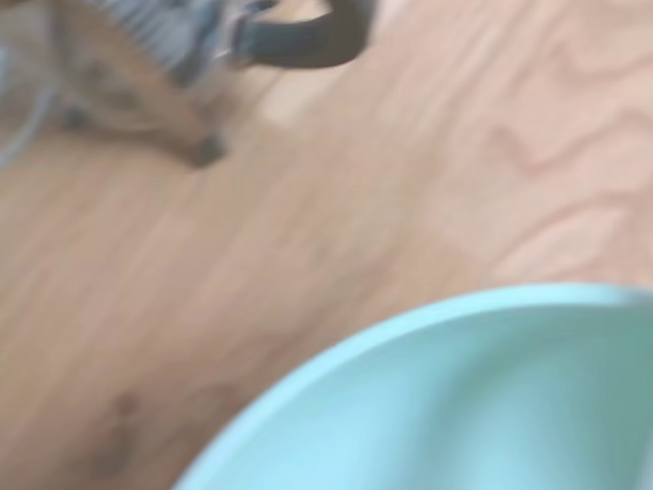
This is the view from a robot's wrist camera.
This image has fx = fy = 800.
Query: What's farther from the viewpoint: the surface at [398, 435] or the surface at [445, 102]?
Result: the surface at [445, 102]
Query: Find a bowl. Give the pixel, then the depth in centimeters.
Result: [463, 439], 21.0 centimetres
